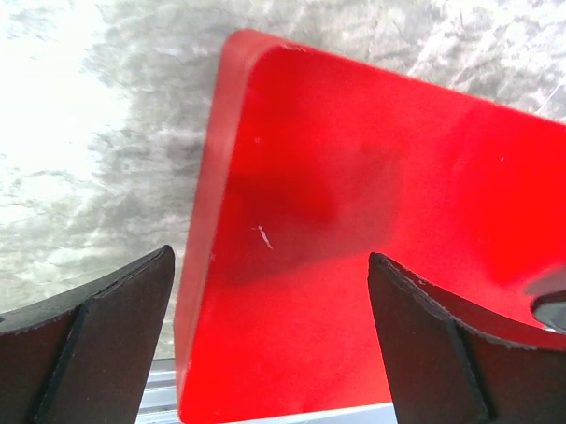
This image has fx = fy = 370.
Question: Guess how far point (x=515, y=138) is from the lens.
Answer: Approximately 16.3 centimeters.

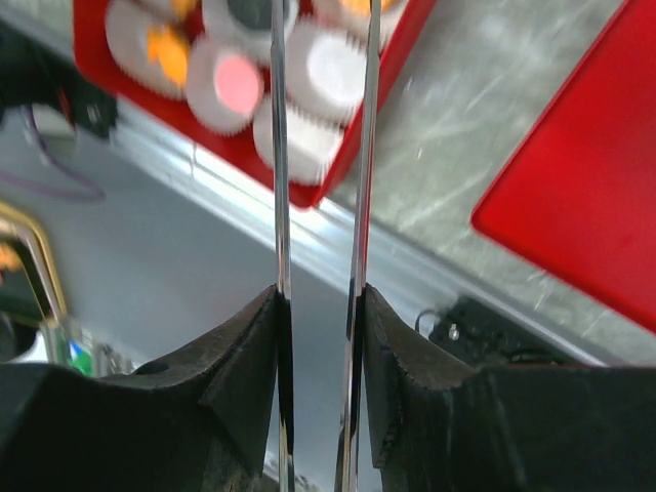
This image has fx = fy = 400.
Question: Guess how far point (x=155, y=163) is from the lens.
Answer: Approximately 45.2 centimeters.

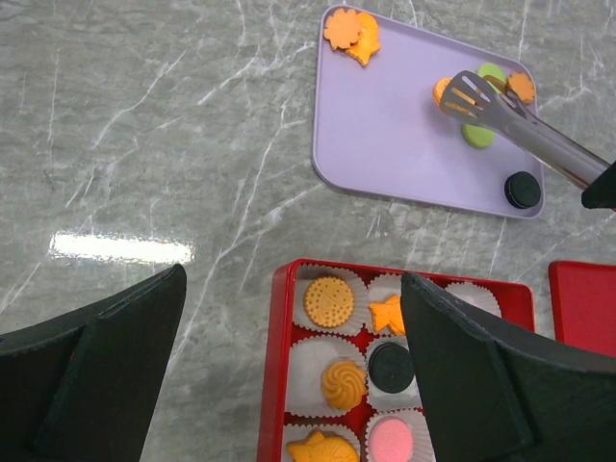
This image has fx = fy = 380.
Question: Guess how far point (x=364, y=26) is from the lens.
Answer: Approximately 42.1 centimeters.

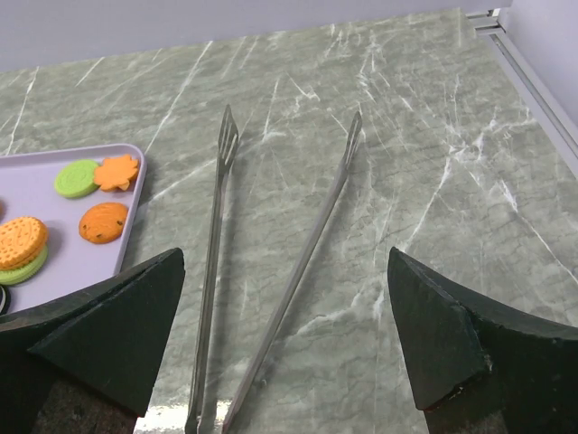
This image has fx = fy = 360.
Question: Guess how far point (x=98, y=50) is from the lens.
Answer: Approximately 47.2 centimeters.

